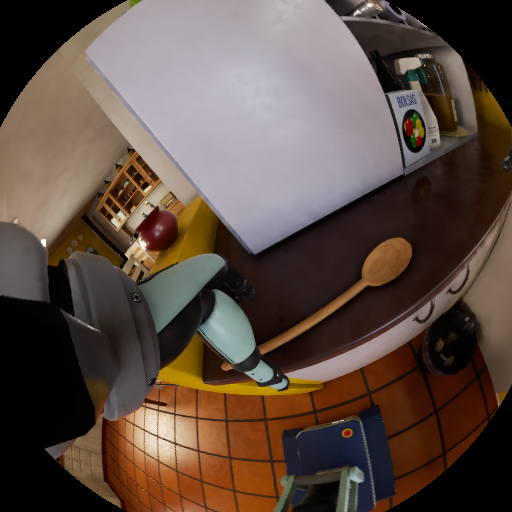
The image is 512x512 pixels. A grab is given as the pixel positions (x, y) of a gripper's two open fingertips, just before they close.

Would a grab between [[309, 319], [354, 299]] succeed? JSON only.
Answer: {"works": false, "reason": "too_narrow"}

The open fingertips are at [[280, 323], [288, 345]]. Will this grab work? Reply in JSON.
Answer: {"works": false, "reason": "off_balance"}

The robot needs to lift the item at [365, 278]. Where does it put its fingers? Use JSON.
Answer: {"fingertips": [[337, 291], [351, 311]]}

